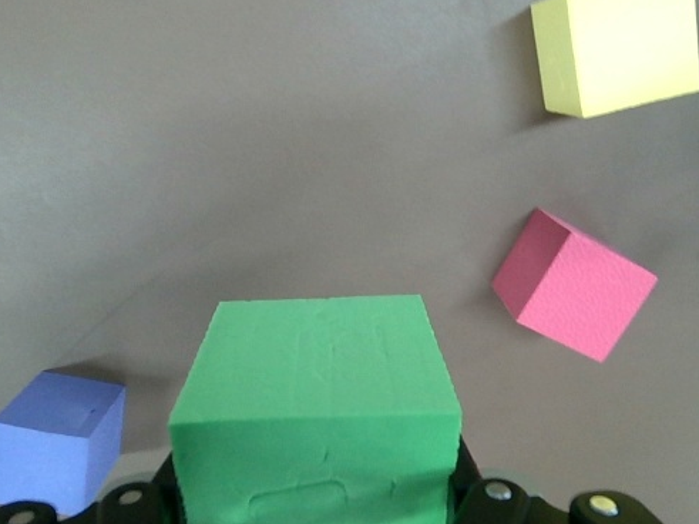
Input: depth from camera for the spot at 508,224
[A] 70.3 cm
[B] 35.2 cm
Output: B
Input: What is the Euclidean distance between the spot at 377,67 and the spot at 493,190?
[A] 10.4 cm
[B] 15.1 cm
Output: A
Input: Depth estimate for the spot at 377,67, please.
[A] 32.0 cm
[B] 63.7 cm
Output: A
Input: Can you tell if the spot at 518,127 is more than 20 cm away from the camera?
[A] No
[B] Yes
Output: B
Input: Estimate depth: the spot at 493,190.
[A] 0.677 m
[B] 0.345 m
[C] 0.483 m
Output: B
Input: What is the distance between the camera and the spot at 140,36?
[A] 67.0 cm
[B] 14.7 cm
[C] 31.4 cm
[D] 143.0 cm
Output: C
